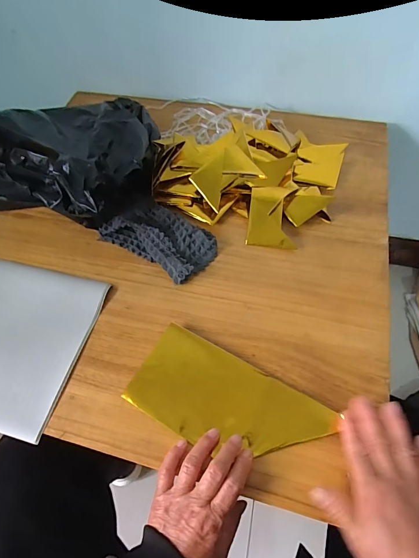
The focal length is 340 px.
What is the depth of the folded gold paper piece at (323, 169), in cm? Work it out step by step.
Edges: (294, 165), (342, 165)
Real size ~ 8.3 cm
Size in pixels = 342 - 294 = 48 px
Distance from the camera = focal length * real size / size in pixels = 340 * 8.3 / 48 = 58.8 cm
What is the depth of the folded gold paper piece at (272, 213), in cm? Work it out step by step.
Edges: (271, 186), (271, 248)
Real size ~ 9.6 cm
Size in pixels = 248 - 186 = 62 px
Distance from the camera = focal length * real size / size in pixels = 340 * 9.6 / 62 = 52.6 cm
